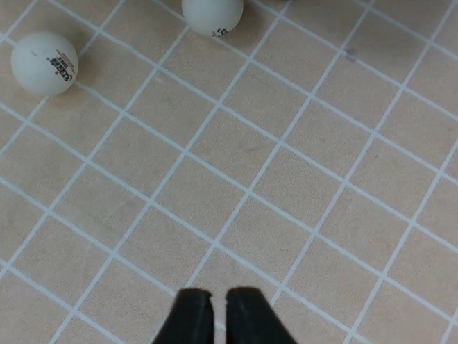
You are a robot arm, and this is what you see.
Input: Does the width of the ball at pixel (x=43, y=56) exceed 0.02 m? Return a boolean.
Output: true
